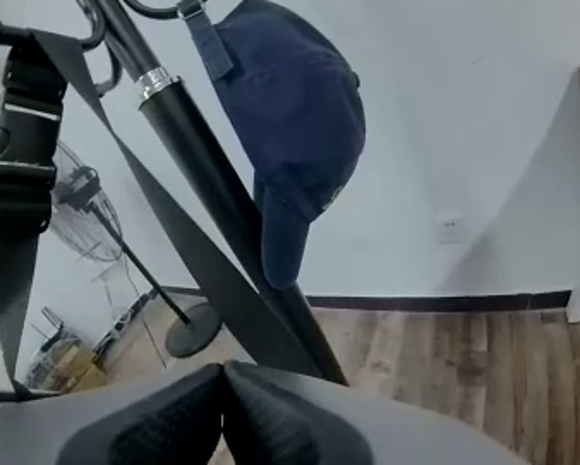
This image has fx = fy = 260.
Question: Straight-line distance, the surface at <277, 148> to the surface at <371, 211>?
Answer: Close to 72.1 centimetres.

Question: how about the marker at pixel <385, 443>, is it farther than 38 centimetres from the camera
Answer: I don't see the marker anywhere in the frame.

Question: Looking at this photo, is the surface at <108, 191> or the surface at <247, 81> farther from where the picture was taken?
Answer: I'd go with the surface at <108, 191>.

